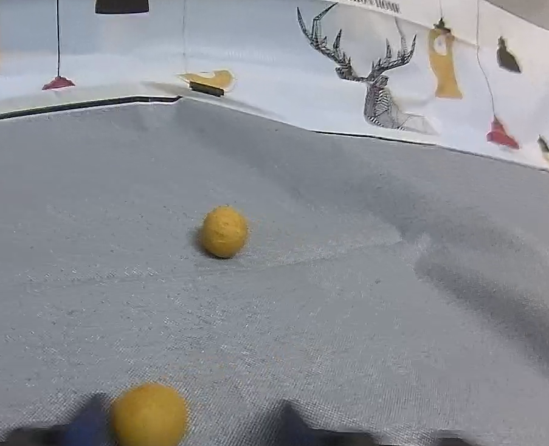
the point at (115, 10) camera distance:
42.6 centimetres
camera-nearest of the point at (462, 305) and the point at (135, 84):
the point at (462, 305)
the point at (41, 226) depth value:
22.2 centimetres
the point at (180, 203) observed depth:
27.1 centimetres
